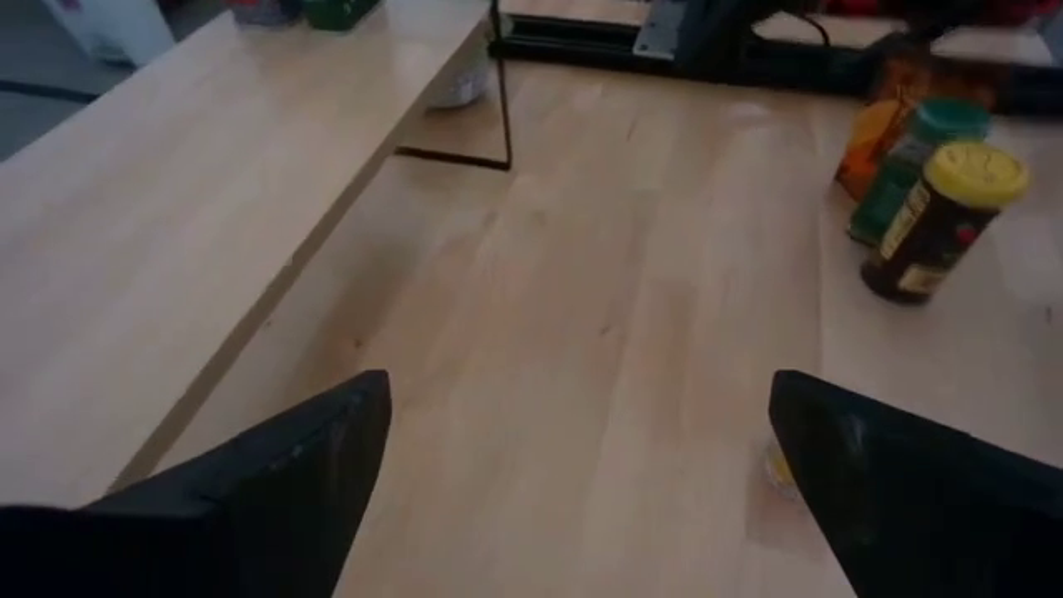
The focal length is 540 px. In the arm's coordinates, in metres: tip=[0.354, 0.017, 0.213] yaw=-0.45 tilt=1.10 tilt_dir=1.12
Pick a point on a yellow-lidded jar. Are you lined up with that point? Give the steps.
Yellow-lidded jar: pixel (934, 220)
Spot straight below the gripper: below the picture
Error right in the picture ≈ 0.241 m
Error up in the picture ≈ 0.206 m
Picture right, in the arm's axes = (cos(yaw), sin(yaw)) = (cos(-0.45), sin(-0.45)) = (0.900, -0.435)
Picture up, in the arm's axes = (-sin(yaw), cos(yaw)) = (0.435, 0.900)
Move = error right × picture right + error up × picture up = 0.241 × (0.900, -0.435) + 0.206 × (0.435, 0.900) = (0.307, 0.081) m
Target = tip + move = (0.354, 0.017) + (0.307, 0.081) = (0.661, 0.098) m
Length of the move = √(0.307² + 0.081²) = 0.318 m
Lined up (within 0.02 m)? 0.318 ≥ 0.02, so no
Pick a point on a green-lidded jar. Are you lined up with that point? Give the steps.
Green-lidded jar: pixel (917, 142)
Spot straight below the gripper: below the picture
Error right in the picture ≈ 0.246 m
Error up in the picture ≈ 0.262 m
Picture right, in the arm's axes = (cos(yaw), sin(yaw)) = (cos(-0.45), sin(-0.45)) = (0.900, -0.435)
Picture up, in the arm's axes = (-sin(yaw), cos(yaw)) = (0.435, 0.900)
Move = error right × picture right + error up × picture up = 0.246 × (0.900, -0.435) + 0.262 × (0.435, 0.900) = (0.335, 0.129) m
Target = tip + move = (0.354, 0.017) + (0.335, 0.129) = (0.689, 0.146) m
Length of the move = √(0.335² + 0.129²) = 0.359 m
Lined up (within 0.02 m)? 0.359 ≥ 0.02, so no
